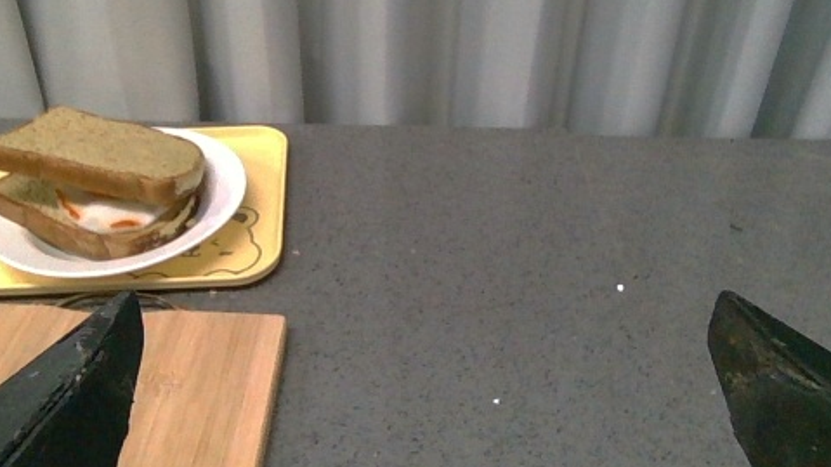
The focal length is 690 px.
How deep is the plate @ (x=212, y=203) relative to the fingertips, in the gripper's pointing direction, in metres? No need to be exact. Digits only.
0.36
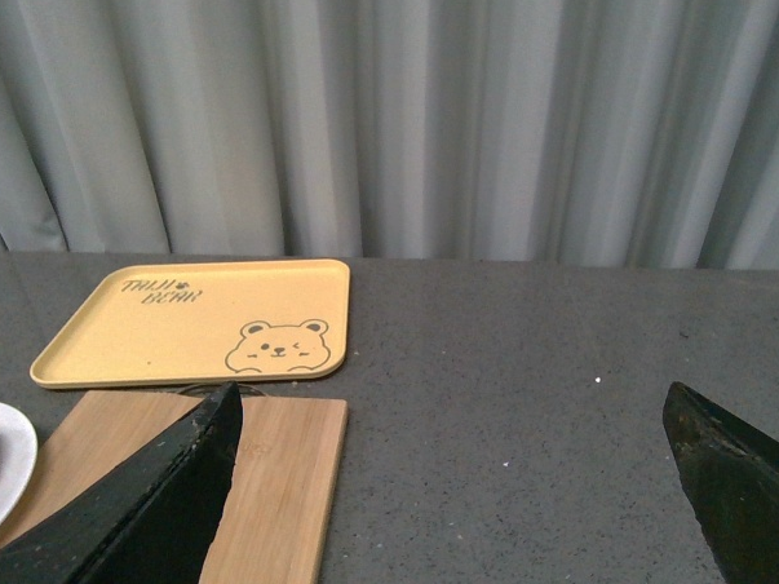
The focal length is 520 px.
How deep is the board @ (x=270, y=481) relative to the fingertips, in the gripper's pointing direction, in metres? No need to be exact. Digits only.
0.17
